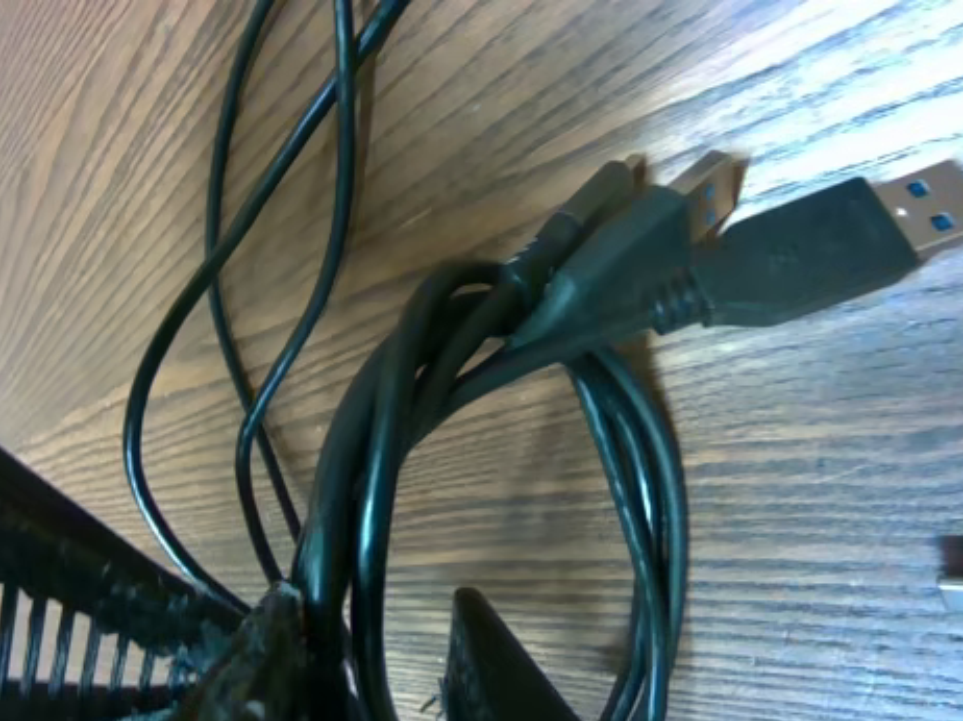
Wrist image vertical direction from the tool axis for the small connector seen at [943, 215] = up
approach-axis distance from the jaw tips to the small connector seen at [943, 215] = 0.030 m
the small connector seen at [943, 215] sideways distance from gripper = 0.083 m to the right
